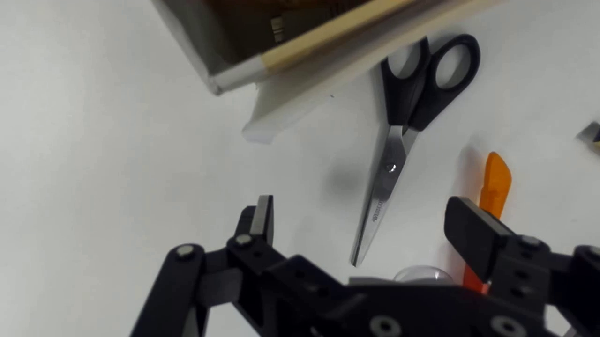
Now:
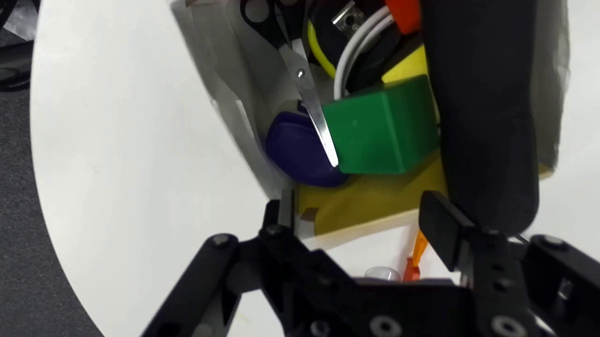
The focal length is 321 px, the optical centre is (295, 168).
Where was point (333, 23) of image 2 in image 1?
out of view
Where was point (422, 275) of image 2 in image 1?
hidden
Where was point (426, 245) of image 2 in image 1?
[497, 212]
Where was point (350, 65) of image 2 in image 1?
out of view
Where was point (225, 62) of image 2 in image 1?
out of view
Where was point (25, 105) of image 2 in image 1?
out of view
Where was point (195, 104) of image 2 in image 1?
out of view
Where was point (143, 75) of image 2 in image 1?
out of view
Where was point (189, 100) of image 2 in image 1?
out of view
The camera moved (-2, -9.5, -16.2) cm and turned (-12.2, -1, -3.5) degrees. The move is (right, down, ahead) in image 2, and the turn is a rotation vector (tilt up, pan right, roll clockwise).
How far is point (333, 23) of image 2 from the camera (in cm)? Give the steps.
Same point in image 1: out of view, so can't triangulate
Estimated depth ≈ 21.7 cm
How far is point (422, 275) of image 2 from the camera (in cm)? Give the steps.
Same point in image 1: hidden, so can't triangulate
Estimated depth ≈ 38.3 cm
